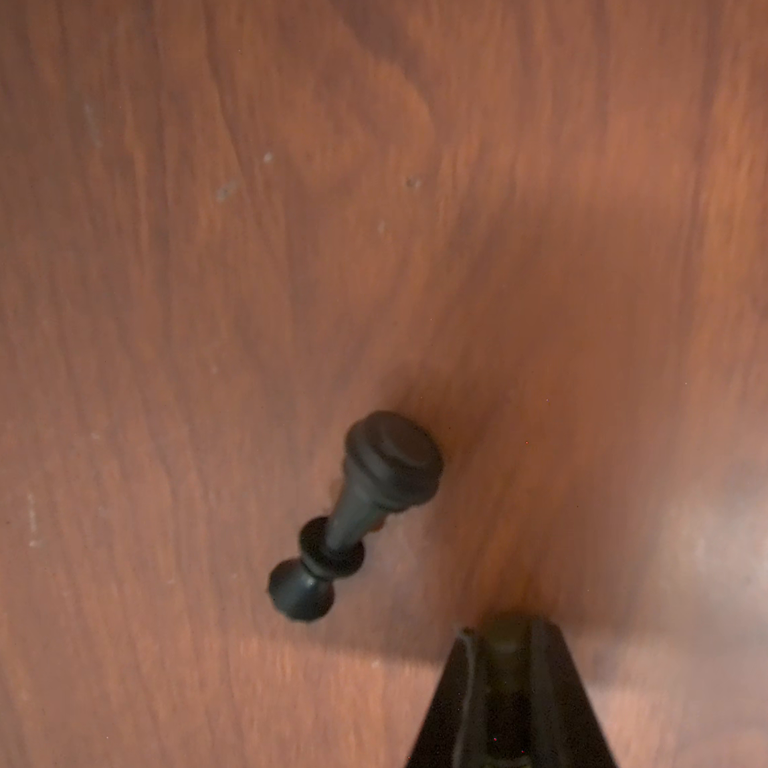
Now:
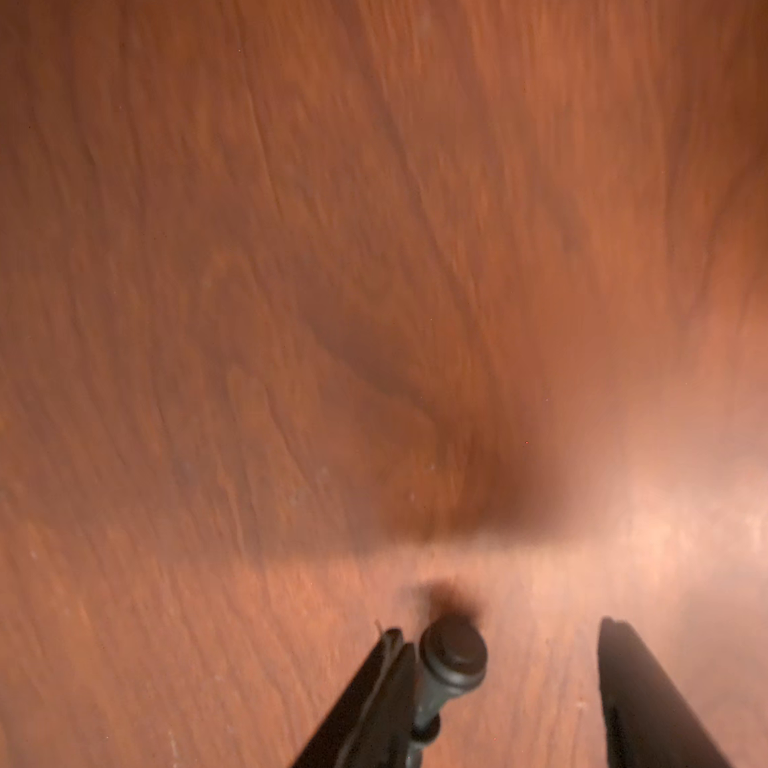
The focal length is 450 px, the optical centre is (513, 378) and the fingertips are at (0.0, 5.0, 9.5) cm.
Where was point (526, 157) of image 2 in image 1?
out of view
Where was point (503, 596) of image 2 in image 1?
[480, 408]
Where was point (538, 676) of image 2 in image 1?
[507, 538]
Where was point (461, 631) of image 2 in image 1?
[411, 432]
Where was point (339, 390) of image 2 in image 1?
[306, 30]
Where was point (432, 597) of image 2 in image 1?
[384, 384]
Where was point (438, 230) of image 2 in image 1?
out of view
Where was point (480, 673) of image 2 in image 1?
[429, 491]
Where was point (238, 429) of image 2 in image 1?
[160, 68]
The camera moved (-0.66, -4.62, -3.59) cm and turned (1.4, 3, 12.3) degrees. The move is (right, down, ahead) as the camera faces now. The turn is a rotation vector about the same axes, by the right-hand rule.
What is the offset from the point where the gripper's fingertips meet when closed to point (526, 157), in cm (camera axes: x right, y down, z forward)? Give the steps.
Match in image 1: out of view, so can't triangulate
Depth by eye ≈ 9.9 cm
Right of the camera ≈ 0.3 cm
Down from the camera ≈ -4.6 cm
From the fingertips = (right, down, depth) - fingertips = (0.3, -4.6, 9.9) - (0.0, 5.0, 9.5) = (0.3, -9.6, 0.4) cm
If I closed now, would that point be between the fingertips? no
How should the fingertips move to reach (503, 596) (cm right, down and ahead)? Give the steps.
Match in image 1: (480, 408)
Lens distortion: small
Without the rotation = (480, 408) rotated by (-1.4, -3, -12.3) degrees = (465, 428)
Shift in y = 428 - 596 = -168 px
Pixels from centre = 428 - 378 = 50 px
Depth = (focal length × move down - pixels from centre × move ahead) / shift = (450 × (-4.62) - 50 × (-3.59)) / (-168) = (-2079 - (-179.5)) / (-168) = -1899.5 / (-168) = 11.3 cm
Right of the camera ≈ -0.2 cm
Down from the camera ≈ 5.1 cm
From the fingertips = (right, down, depth) - fingertips = (-0.2, 5.1, 11.3) - (0.0, 5.0, 9.5) = (-0.2, 0.1, 1.8) cm
If I closed now, would that point be between the fingertips? no
